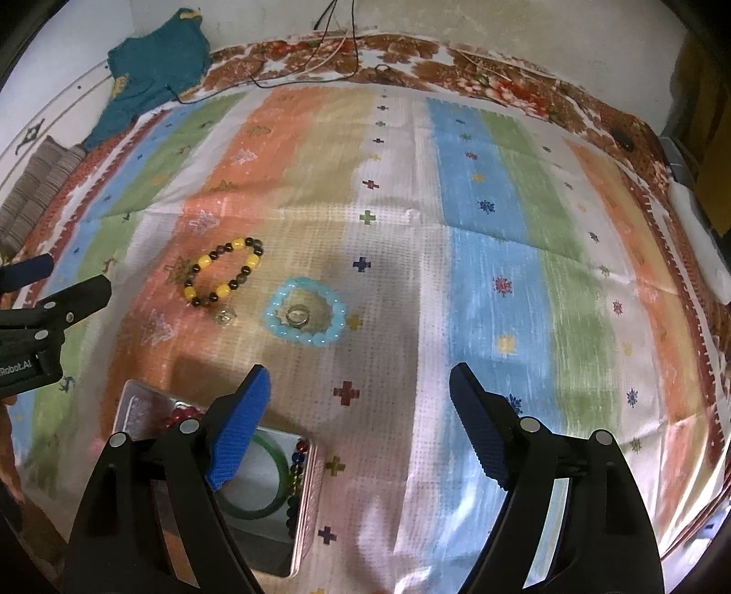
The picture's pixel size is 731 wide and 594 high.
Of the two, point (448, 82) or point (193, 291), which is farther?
point (448, 82)

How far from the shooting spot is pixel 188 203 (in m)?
0.29

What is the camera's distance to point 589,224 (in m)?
0.32

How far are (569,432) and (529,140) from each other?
0.51 meters

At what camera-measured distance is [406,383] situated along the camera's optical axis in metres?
0.21

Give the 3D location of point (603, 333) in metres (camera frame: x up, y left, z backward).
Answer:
(-0.040, -0.276, -0.235)

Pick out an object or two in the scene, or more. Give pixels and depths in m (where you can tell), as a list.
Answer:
- green bangle (263,480)
- small round pendant (226,316): 0.233 m
- metal tin (304,498): 0.157 m
- light blue bead bracelet (304,318)

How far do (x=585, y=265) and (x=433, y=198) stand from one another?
0.717 ft

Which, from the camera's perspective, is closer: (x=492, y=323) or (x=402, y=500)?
(x=402, y=500)

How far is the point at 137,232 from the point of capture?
0.27 m

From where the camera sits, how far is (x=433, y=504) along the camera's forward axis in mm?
159

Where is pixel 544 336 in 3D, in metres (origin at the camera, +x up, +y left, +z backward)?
(-0.037, -0.176, -0.233)

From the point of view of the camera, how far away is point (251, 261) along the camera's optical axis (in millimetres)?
258

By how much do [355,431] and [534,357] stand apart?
173mm

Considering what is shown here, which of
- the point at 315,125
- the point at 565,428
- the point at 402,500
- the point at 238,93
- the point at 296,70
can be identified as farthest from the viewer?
the point at 296,70

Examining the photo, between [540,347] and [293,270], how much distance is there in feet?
0.81

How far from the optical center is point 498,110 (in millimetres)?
468

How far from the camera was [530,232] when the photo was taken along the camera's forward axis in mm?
292
